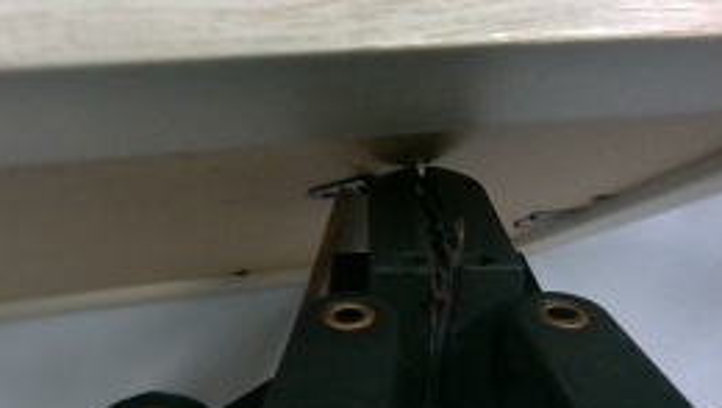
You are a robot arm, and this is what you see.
Question: Which one is more distant from the lens: the surface at (170, 284) or the surface at (437, 59)?
Answer: surface at (170, 284)

Question: is the surface at (598, 370) more distant from the lens than the surface at (559, 262)
Answer: nope

Question: How distant is the surface at (379, 287) from the surface at (501, 312) in inches? Just the number.
Answer: 0.7

Question: Distance of the surface at (501, 312) from camera < 1 inch?
Answer: nope

